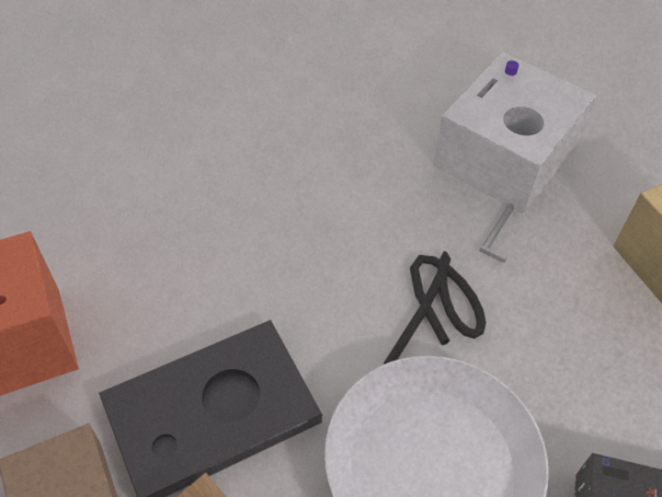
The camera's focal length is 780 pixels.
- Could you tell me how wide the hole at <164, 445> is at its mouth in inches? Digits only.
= 0.5
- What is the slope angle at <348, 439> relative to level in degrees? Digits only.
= 48
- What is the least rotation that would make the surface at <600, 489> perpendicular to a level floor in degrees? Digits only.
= 90
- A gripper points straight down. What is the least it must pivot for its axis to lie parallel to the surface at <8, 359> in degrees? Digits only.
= 0
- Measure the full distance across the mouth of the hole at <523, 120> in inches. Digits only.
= 1.1
